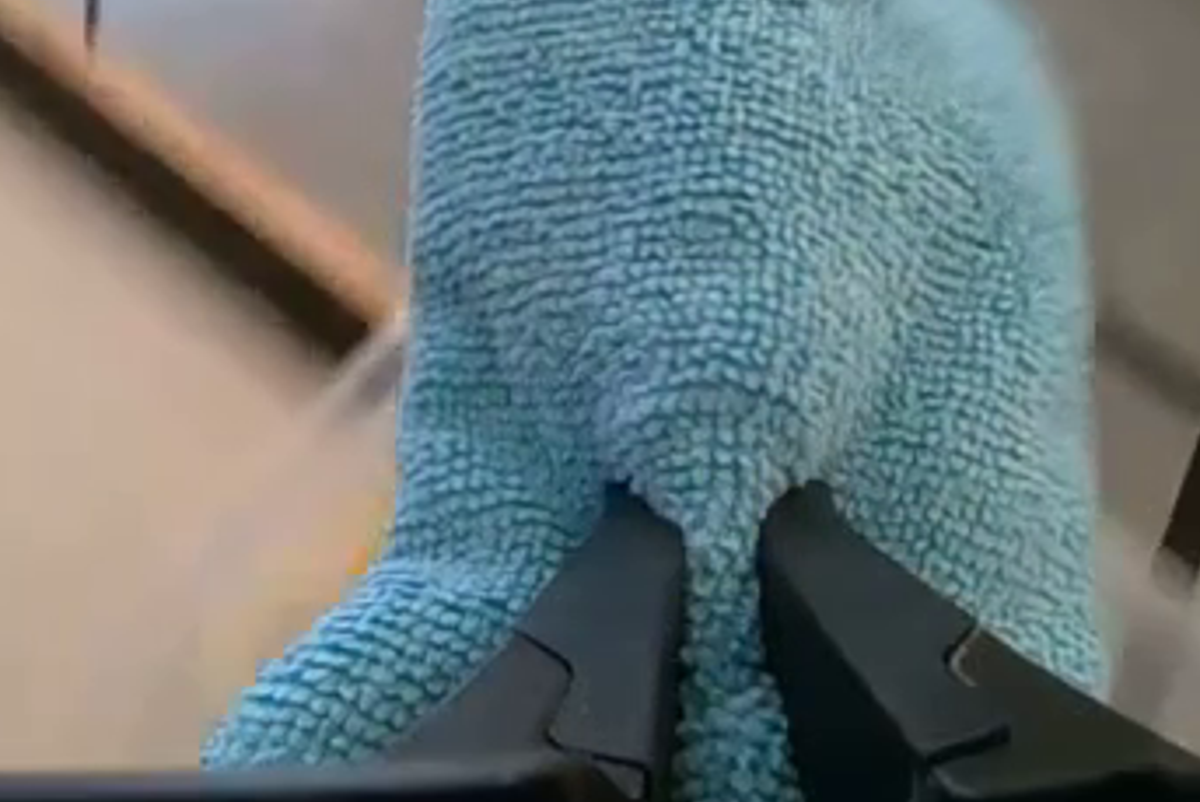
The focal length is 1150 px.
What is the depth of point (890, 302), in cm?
11.4
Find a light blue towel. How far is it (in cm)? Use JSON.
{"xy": [680, 495], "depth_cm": 9.8}
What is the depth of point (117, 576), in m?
0.339
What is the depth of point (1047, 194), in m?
0.130
